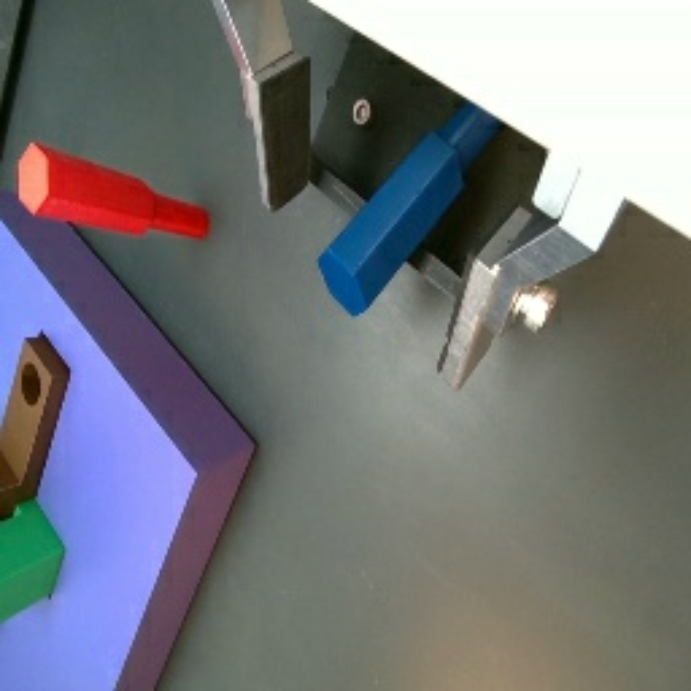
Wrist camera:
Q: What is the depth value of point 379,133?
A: about 21.1cm
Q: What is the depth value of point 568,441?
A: about 18.8cm
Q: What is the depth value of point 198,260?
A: about 27.1cm
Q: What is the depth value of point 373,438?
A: about 22.6cm
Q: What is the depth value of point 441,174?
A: about 14.9cm
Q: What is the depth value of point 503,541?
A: about 20.1cm
